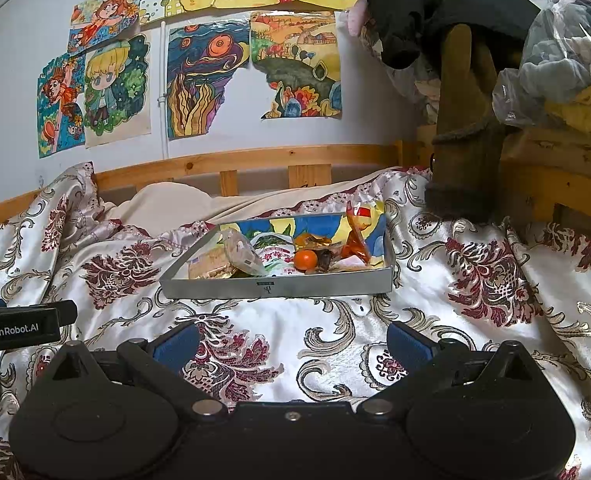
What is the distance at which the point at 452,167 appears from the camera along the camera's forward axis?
0.408 metres

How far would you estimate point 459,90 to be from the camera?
1.240ft

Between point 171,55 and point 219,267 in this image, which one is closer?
point 219,267

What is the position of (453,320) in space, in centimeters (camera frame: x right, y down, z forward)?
(18.6, 9.3, 29.6)

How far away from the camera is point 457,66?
36.5 cm

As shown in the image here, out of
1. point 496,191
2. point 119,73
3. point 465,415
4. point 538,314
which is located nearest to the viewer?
point 465,415

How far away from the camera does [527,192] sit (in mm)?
373

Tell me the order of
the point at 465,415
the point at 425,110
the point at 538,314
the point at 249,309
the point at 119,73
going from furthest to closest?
the point at 119,73 > the point at 425,110 > the point at 249,309 > the point at 538,314 > the point at 465,415

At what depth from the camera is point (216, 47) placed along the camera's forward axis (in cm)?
70.3

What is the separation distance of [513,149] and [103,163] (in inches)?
42.48

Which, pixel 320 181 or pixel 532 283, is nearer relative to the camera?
pixel 532 283

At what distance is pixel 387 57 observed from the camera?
0.451 meters

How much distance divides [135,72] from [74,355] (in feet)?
3.097

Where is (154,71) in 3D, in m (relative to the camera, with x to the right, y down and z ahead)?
(-0.425, -0.521, 0.702)

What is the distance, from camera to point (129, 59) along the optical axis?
67.5cm

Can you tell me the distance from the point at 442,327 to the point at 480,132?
306 millimetres

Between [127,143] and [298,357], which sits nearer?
[298,357]

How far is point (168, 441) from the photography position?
0.132ft

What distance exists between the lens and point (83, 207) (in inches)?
23.30

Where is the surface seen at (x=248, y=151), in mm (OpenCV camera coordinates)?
(-125, -239, 752)

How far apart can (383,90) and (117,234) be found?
83.0 cm

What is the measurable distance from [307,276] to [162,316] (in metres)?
0.208

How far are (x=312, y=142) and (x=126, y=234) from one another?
56.2 cm
